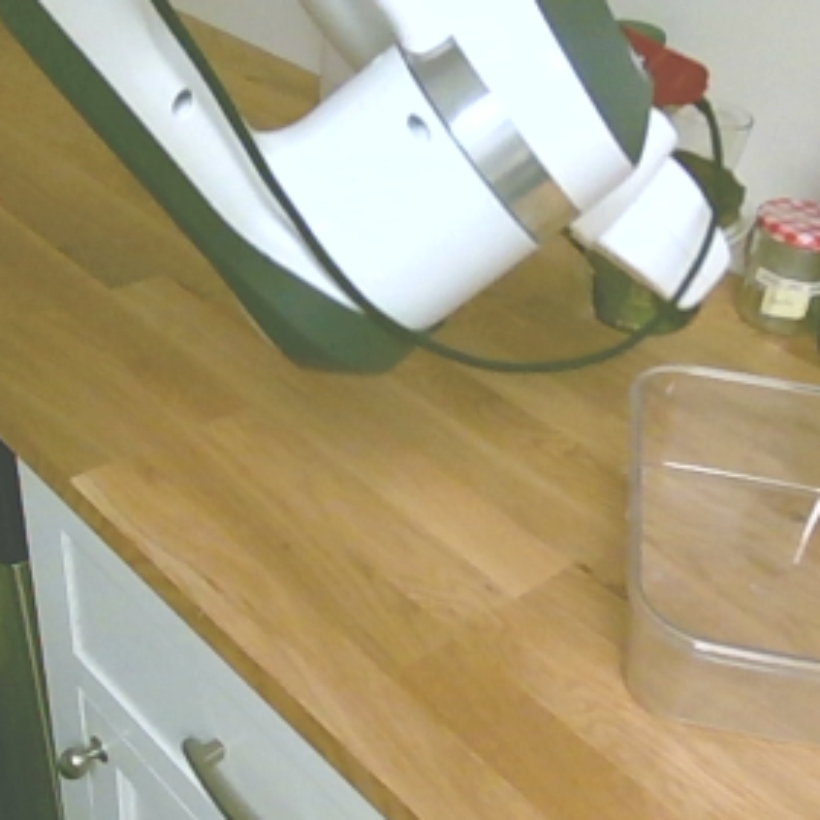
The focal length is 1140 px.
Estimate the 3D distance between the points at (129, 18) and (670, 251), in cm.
28.0
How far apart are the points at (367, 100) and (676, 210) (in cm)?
17.1
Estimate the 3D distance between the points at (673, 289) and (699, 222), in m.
0.033
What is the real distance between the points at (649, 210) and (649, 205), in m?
0.003
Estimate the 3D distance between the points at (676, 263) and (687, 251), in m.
0.007
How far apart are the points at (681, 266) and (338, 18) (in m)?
0.195
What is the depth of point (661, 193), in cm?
51.1
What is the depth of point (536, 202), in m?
0.408
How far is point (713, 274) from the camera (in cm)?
54.6
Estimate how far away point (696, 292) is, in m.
0.547
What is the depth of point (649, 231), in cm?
51.4
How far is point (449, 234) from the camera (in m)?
0.410
